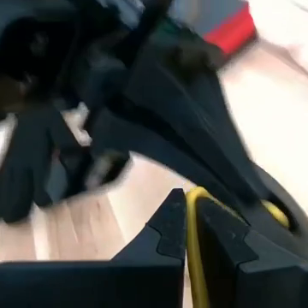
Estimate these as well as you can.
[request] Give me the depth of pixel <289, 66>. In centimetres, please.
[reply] 32.8 cm.
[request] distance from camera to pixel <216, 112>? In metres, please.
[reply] 0.126 m.
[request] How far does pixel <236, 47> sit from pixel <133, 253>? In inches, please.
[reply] 13.9 in.
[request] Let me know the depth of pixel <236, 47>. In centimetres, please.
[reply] 35.5 cm.
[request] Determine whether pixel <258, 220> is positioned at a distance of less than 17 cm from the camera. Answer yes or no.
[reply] Yes.
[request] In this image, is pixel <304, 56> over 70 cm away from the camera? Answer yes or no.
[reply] No.
